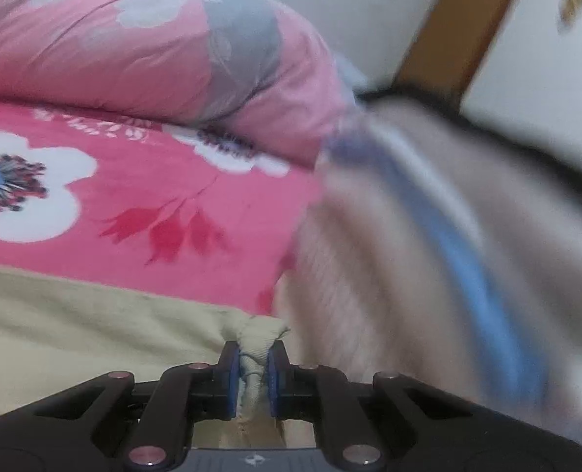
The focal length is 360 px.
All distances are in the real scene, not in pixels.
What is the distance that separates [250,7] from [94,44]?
260 mm

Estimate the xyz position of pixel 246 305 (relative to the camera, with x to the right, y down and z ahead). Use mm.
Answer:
(-40, 62, 323)

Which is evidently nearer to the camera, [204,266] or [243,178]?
[204,266]

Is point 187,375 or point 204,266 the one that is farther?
point 204,266

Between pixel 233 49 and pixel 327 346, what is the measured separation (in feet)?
1.575

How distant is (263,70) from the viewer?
57.0 cm

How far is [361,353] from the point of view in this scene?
0.185m

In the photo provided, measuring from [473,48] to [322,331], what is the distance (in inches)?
74.11

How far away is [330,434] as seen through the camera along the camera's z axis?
61 mm

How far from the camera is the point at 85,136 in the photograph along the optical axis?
0.420 m

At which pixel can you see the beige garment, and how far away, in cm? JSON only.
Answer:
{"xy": [13, 318], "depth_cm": 15.7}

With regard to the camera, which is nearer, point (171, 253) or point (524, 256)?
point (524, 256)

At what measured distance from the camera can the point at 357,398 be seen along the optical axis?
83 millimetres

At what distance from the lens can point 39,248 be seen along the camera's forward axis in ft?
0.824

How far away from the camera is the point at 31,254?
242mm

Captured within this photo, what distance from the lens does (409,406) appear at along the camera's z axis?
71mm

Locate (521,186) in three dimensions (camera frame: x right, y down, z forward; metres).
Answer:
(0.089, -0.020, 0.120)

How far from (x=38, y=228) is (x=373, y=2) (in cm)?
248.9
